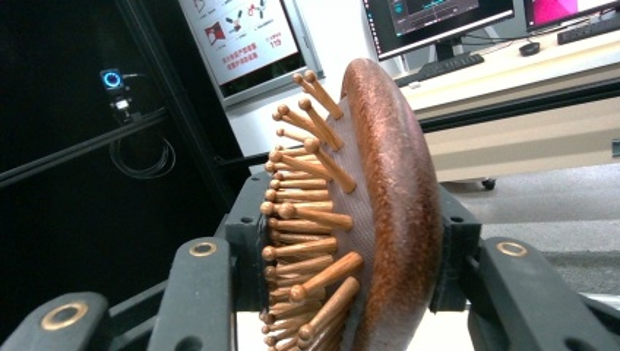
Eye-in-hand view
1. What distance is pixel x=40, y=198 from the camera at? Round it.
I'd say 110 cm.
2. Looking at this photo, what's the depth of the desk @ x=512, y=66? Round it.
It's roughly 109 cm from the lens.
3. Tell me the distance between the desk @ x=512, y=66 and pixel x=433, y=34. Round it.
Close to 49 cm.
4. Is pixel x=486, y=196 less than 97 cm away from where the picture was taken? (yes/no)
No.
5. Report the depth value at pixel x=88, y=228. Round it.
The camera is 122 cm from pixel x=88, y=228.
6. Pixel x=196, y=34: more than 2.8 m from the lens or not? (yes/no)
No.
